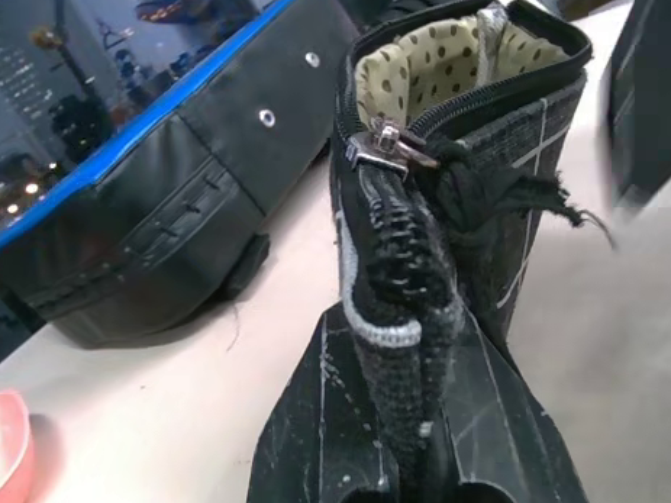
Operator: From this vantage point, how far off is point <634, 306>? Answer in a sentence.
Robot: Measured from the camera, point <634, 306> is 21.2 cm away.
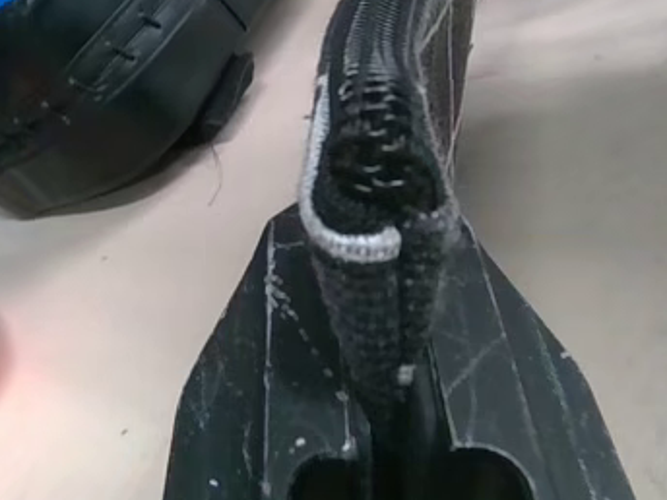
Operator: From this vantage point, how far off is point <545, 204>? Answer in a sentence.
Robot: Measured from the camera, point <545, 204> is 23.1 cm away.
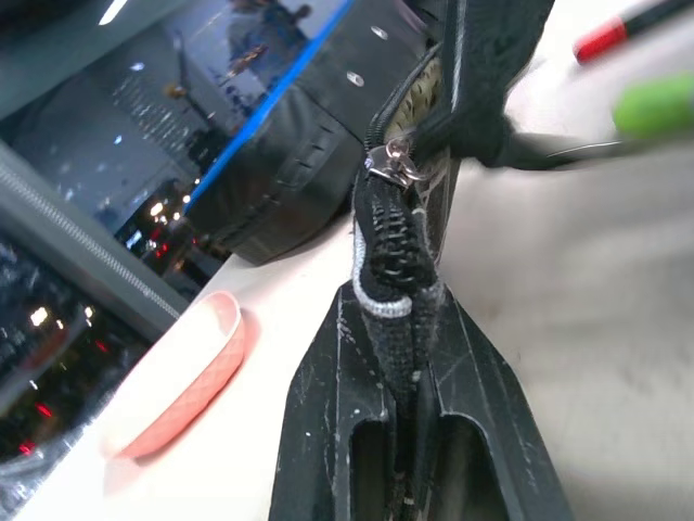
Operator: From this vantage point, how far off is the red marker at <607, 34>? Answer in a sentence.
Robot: Measured from the camera, the red marker at <607, 34> is 31.0 cm away.
